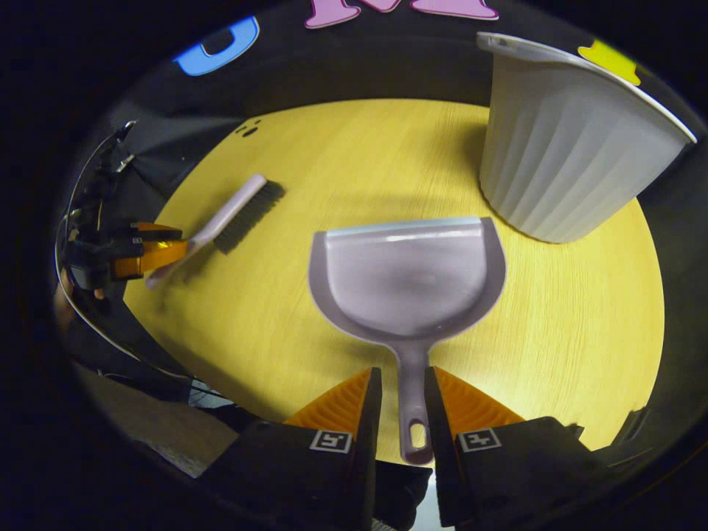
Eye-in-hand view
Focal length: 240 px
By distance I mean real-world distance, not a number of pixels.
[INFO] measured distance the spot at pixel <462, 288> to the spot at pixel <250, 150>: 0.566 m.
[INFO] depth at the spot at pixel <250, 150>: 0.470 m.
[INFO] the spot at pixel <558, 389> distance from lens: 0.139 m.
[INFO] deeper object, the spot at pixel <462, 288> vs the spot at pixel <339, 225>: The spot at pixel <339, 225>.
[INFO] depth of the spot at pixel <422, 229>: 0.228 m.
